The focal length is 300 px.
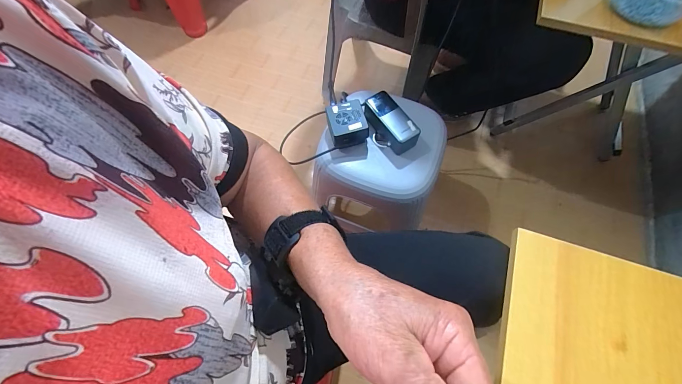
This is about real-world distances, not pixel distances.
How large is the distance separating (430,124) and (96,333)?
2.102 feet

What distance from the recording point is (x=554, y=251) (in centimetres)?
33.8

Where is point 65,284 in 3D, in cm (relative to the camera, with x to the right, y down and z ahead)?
(-12.0, 4.0, 13.0)

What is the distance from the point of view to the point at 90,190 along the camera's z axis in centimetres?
14.0

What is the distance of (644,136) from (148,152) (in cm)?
136.9

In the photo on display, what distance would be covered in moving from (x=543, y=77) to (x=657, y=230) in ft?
1.907

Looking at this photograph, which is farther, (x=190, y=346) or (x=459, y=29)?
(x=459, y=29)

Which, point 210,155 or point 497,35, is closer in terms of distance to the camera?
point 210,155

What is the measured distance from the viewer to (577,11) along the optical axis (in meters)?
0.690

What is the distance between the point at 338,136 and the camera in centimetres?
59.2

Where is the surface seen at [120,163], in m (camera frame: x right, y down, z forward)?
(-0.117, -0.015, 0.158)

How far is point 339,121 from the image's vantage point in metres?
0.603

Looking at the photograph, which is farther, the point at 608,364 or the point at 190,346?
the point at 608,364

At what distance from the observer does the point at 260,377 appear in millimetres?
233

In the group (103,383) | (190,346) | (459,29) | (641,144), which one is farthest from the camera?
(641,144)

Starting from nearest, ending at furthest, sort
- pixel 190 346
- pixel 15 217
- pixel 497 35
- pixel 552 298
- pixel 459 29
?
pixel 15 217
pixel 190 346
pixel 552 298
pixel 497 35
pixel 459 29

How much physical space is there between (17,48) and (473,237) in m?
0.421

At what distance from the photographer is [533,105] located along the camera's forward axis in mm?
989

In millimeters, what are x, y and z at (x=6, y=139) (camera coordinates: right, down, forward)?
(-131, -21, 117)

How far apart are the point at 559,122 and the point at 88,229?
139.3 centimetres

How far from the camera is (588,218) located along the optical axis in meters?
0.879

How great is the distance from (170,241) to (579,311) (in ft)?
1.272

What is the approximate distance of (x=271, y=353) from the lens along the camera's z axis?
251 mm
